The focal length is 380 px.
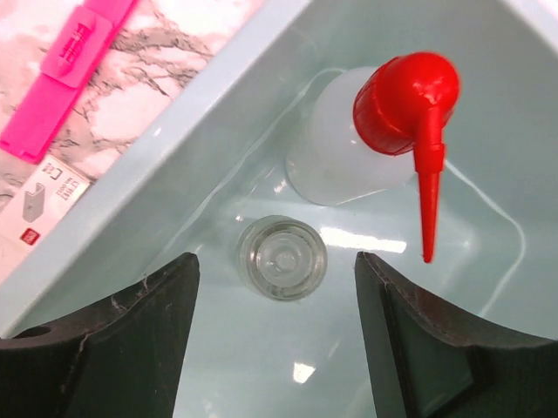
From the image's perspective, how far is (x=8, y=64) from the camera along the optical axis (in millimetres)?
252

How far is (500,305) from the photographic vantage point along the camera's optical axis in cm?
23.1

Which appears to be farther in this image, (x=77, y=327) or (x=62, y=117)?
(x=62, y=117)

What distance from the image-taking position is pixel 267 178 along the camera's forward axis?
26.0 cm

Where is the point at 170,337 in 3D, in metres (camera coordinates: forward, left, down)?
(0.113, 0.032, 0.038)

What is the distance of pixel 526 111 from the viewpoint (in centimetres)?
16.6

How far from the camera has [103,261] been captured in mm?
137

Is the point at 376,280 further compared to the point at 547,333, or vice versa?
the point at 547,333

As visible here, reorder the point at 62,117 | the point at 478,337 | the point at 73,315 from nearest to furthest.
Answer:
the point at 478,337 → the point at 73,315 → the point at 62,117

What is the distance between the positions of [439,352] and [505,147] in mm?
166

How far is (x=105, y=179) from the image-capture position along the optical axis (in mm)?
114

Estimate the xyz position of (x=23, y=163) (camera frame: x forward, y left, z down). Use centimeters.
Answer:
(24.8, 16.4, -2.9)

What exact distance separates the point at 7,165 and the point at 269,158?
0.548 ft

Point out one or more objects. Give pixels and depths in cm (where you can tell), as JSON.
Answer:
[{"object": "small clear glass vessel", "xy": [282, 258]}, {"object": "red-bulbed dropper bottle", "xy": [395, 104], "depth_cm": 12.9}, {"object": "pink marker", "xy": [68, 70], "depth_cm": 24.2}]

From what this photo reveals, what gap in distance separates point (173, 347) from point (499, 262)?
0.230 m

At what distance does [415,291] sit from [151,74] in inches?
9.18

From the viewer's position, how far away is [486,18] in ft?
0.471

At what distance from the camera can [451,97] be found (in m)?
0.124
